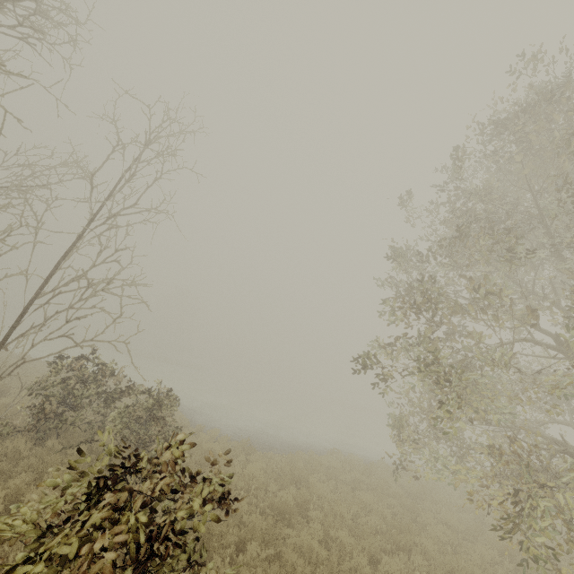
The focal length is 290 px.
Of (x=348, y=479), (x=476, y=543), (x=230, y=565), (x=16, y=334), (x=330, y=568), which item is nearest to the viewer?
(x=230, y=565)

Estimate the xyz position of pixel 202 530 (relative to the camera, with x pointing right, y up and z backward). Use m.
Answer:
(-0.74, -2.14, -2.52)

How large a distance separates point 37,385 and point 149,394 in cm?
271

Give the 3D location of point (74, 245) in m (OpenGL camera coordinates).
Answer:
(-5.16, 1.01, -6.98)

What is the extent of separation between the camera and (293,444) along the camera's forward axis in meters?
16.8

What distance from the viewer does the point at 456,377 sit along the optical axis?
17.9 ft

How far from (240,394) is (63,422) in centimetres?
3101

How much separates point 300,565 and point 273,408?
2852cm

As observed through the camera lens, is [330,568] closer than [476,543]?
Yes

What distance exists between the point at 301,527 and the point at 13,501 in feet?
20.4

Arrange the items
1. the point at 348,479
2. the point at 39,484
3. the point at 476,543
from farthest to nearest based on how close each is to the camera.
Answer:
the point at 348,479 → the point at 476,543 → the point at 39,484

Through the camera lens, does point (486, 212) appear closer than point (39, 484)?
No

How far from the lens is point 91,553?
6.47 feet

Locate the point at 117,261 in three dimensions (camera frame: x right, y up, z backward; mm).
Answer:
(-4749, 718, -8062)

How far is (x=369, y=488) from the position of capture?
11492mm

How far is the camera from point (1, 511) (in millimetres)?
4949

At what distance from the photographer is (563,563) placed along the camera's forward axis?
26.8 ft

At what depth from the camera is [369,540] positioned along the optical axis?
6.61 m

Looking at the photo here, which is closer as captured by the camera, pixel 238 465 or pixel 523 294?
pixel 523 294

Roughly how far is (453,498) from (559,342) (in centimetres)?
899

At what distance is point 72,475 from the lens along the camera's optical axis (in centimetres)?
232

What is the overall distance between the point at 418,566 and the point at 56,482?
8.02 metres
